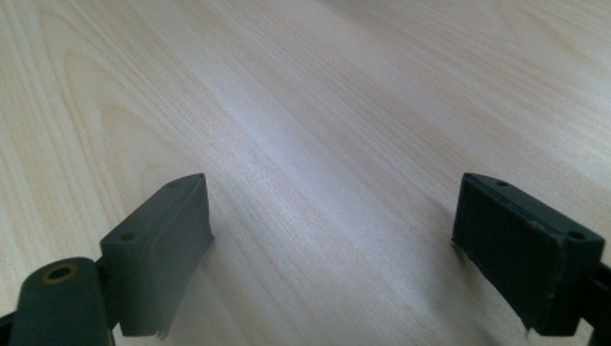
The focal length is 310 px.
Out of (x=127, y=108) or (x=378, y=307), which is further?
(x=127, y=108)

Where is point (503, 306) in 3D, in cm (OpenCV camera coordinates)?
(6.1, 4.1, 9.5)

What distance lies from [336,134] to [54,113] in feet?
0.386

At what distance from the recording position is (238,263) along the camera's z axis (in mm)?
101

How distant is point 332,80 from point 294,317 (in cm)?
9.6

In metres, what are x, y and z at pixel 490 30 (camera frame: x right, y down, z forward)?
(0.090, -0.069, 0.151)

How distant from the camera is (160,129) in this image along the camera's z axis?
0.126 m

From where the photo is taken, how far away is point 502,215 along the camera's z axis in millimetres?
71

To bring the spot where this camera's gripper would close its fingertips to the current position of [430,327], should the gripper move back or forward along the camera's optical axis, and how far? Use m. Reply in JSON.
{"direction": "back", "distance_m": 0.020}

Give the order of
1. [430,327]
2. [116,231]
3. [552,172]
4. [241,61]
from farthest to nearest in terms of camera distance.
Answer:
[241,61] > [552,172] > [430,327] > [116,231]

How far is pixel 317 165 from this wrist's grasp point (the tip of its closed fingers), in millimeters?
12

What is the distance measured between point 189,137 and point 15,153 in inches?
2.64

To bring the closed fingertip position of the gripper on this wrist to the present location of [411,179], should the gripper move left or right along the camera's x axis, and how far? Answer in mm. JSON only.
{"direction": "right", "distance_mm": 30}

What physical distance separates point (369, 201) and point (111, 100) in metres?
0.115

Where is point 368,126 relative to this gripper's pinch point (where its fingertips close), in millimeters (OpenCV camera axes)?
(17, -25, 14)

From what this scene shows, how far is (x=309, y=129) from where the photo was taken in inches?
4.94

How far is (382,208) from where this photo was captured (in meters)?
0.110

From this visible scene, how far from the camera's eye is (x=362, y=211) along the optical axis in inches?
4.31

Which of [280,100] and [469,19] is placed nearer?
[280,100]

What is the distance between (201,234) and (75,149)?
0.227 ft

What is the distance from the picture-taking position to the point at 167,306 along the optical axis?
68mm

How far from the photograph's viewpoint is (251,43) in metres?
0.148

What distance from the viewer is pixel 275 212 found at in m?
0.109

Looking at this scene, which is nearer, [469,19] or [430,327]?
[430,327]

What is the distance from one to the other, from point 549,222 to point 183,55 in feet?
0.487

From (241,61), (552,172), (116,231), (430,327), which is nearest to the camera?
(116,231)

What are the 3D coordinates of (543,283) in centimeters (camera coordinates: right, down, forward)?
(4.7, 2.2, 6.2)
